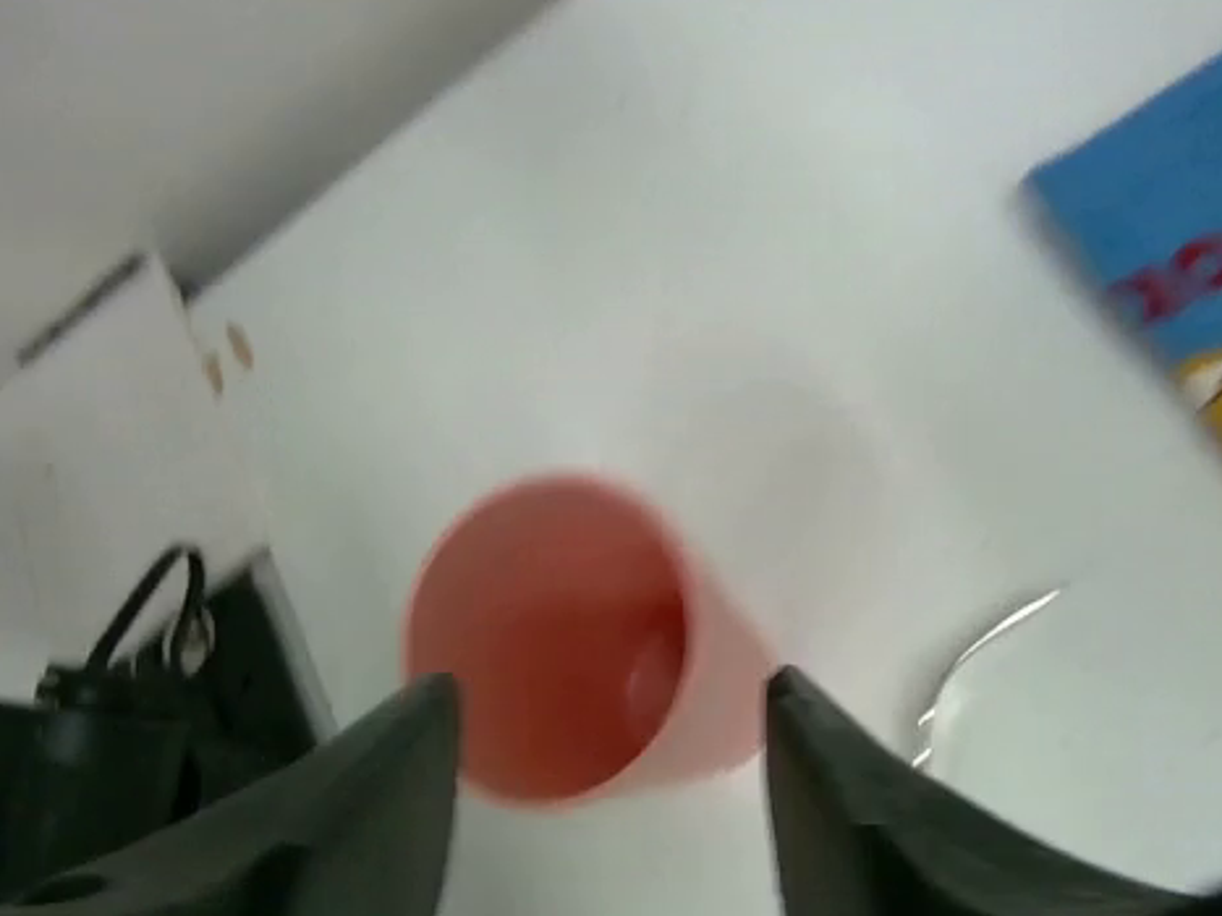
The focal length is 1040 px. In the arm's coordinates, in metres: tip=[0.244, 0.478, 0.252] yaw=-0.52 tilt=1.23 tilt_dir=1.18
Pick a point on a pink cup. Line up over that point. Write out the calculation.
Pink cup: at (608, 671)
Going straight down, the gripper lands at: (868, 813)
Gap right in the picture ≈ -0.087 m
Gap up in the picture ≈ 0.053 m
Picture right, in the arm's axes = (cos(yaw), sin(yaw)) = (cos(-0.52), sin(-0.52)) = (0.868, -0.497)
Picture up, in the arm's axes = (-sin(yaw), cos(yaw)) = (0.497, 0.868)
Move = gap right · picture right + gap up · picture up = -0.087 · (0.868, -0.497) + 0.053 · (0.497, 0.868) = (-0.049, 0.089) m
New position = tip + move = (0.244, 0.478) + (-0.049, 0.089) = (0.195, 0.567) m
Distance to move = √((-0.049)² + 0.089²) = 0.102 m
Already lined up (within 0.02 m)? 0.102 ≥ 0.02, so no
